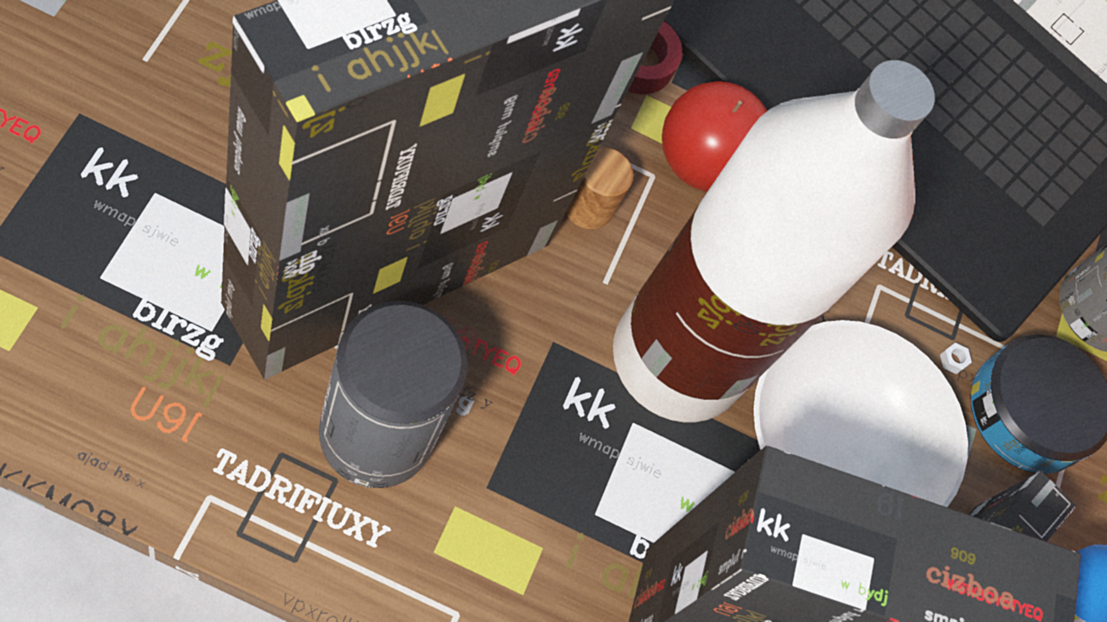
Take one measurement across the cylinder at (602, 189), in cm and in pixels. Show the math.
Physical span ≈ 5.4 cm
Edges: (583, 228), (620, 154)
Apparent span = √((620 - 583)² + (228 - 154)²) = 83 px
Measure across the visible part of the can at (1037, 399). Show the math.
Physical span ≈ 8.3 cm
Edges: (1001, 350), (1083, 459)
Apparent span = √((1083 - 1001)² + (459 - 350)²) = 136 px
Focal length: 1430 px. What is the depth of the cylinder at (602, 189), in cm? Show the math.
Depth = focal length × physical span / apparent span = 1430 × 5.4 / 83 = 93.0 cm
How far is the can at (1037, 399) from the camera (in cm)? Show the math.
Depth = focal length × physical span / apparent span = 1430 × 8.3 / 136 = 87.3 cm
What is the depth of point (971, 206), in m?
0.973
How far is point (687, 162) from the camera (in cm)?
90.1
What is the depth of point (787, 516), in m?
0.648
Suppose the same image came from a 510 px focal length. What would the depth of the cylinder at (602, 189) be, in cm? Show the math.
Depth = focal length × physical span / apparent span = 510 × 5.4 / 83 = 33.2 cm
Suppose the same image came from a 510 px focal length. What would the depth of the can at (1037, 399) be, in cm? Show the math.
Depth = focal length × physical span / apparent span = 510 × 8.3 / 136 = 31.1 cm
